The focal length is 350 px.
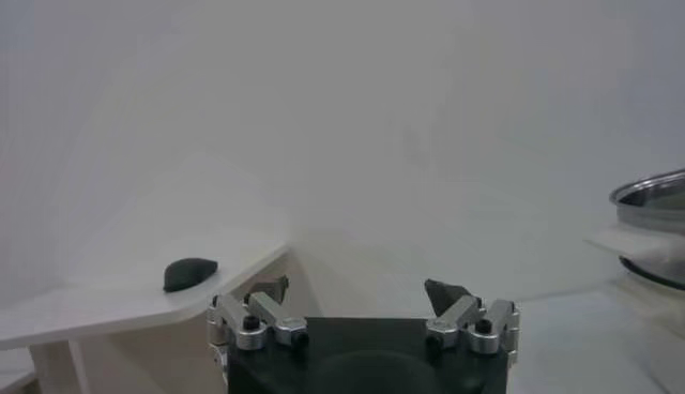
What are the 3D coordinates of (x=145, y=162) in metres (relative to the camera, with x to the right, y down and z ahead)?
(-0.444, -0.081, 0.779)

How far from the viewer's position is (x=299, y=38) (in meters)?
0.68

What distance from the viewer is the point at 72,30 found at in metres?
0.75

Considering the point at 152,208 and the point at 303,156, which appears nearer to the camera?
the point at 303,156

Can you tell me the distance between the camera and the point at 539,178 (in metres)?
0.64

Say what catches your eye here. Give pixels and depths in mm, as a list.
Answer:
- mouse (191, 271): 562 mm

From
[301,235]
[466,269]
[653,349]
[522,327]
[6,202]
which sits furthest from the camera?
[6,202]

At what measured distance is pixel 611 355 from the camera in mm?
462

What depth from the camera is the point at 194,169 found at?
0.76m

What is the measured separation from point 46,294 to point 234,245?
48.6 centimetres

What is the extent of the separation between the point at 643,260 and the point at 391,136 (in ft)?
1.45

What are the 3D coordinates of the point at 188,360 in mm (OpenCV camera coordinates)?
(-383, 398, 861)

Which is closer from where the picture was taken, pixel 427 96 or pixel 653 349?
pixel 653 349

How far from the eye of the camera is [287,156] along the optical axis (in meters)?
0.72

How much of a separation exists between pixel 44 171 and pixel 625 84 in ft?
4.00

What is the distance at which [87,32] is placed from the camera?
0.74 m

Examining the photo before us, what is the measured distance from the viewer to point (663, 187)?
0.43 metres

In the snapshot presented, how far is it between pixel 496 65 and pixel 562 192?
0.26 meters
